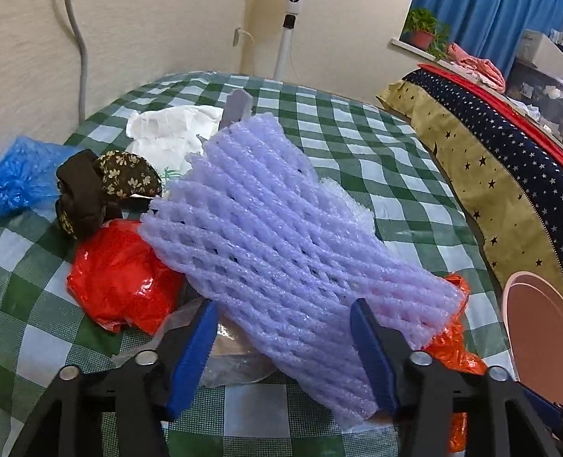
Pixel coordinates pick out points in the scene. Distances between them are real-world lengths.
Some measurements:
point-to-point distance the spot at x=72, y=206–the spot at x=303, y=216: 5 in
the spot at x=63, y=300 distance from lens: 5 in
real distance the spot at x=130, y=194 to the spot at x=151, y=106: 9 in
